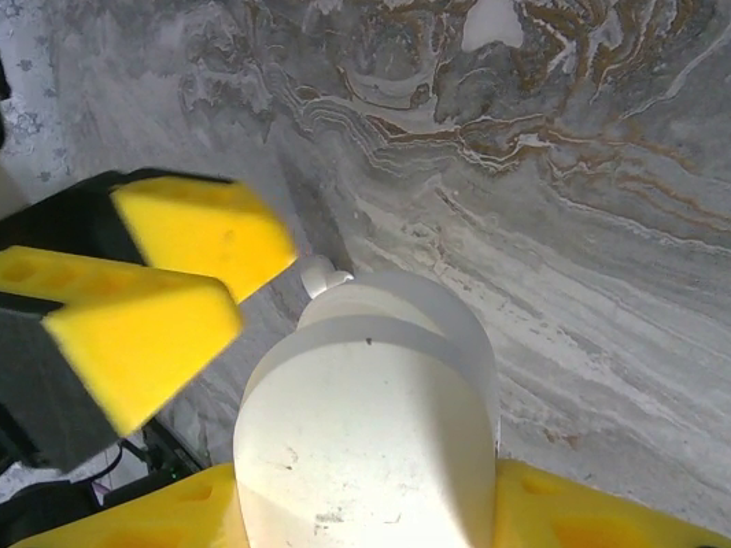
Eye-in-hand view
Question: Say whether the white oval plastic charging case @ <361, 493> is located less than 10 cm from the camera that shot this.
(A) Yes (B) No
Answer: (A)

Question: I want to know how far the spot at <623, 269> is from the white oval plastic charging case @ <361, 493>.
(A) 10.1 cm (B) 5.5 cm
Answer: (A)

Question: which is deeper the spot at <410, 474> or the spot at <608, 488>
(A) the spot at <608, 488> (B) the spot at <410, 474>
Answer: (A)

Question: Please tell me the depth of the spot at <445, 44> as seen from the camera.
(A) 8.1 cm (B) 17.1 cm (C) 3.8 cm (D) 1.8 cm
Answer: (B)

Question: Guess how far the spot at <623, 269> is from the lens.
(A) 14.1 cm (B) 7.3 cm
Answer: (A)

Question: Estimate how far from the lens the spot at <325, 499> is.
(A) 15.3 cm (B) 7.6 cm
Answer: (B)

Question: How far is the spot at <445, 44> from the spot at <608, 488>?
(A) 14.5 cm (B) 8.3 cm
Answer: (A)

